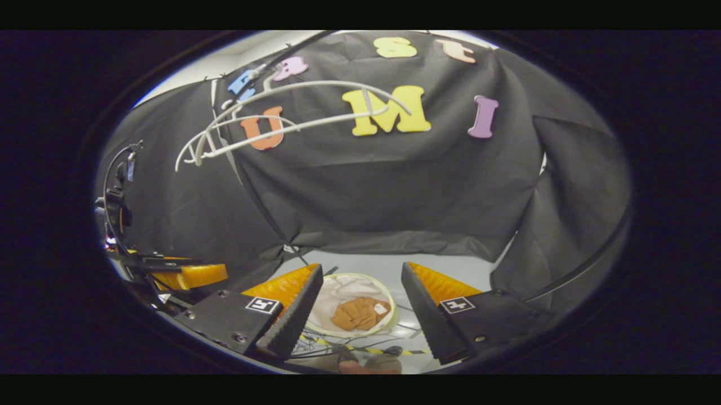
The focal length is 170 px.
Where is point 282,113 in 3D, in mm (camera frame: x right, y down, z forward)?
(-377, -561, 593)

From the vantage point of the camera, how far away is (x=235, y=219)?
98.0 cm

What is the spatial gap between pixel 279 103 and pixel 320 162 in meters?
0.462

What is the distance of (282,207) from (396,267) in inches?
34.96

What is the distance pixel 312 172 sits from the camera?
92.3 cm

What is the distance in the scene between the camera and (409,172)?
31.44 inches

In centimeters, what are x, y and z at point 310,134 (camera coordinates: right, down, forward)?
(-25.9, -47.1, 74.5)

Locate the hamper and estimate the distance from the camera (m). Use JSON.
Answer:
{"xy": [332, 291], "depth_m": 0.722}

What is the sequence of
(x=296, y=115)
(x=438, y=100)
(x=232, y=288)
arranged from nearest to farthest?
(x=438, y=100) → (x=296, y=115) → (x=232, y=288)

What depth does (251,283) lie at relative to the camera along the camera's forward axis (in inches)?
45.75

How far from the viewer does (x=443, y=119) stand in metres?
0.522

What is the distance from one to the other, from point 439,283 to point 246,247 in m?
1.553

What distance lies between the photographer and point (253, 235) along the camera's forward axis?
1168 mm

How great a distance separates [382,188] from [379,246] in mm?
469

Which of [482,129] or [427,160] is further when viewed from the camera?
[427,160]

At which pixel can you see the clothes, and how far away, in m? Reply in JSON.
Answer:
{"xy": [359, 314], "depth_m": 0.655}

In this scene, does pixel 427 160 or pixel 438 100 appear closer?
pixel 438 100

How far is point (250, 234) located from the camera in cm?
114.7

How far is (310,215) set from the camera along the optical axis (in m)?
1.204
